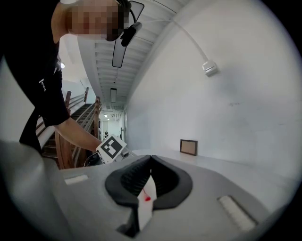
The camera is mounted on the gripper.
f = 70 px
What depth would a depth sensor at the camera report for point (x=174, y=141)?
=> About 26.9 inches.
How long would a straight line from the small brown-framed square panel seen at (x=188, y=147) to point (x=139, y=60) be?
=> That's roughly 82.7 inches.
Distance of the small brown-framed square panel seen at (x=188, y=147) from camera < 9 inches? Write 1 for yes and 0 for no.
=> 0
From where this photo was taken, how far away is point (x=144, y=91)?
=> The depth is 54.3 inches.
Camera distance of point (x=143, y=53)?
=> It's 52.1 inches away.
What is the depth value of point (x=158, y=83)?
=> Depth: 38.0 inches.
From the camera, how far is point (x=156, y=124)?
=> Around 39.7 inches.
